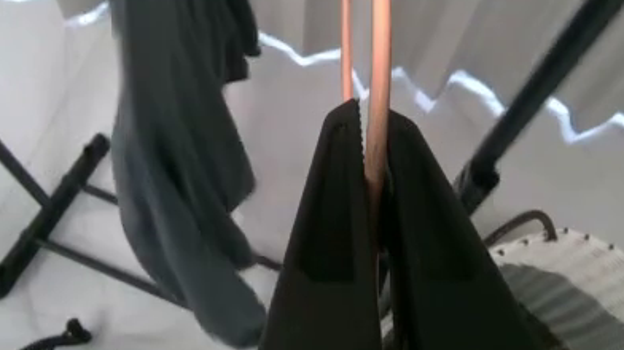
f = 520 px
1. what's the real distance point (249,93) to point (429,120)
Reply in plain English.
The real-world distance between point (249,93) and point (429,120) is approximately 0.49 m.
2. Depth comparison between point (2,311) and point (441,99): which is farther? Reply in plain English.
In this photo, of point (2,311) and point (441,99), the more distant one is point (441,99).
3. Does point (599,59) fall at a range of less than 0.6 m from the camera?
no
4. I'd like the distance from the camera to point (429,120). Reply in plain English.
The camera is separated from point (429,120) by 1.39 m.
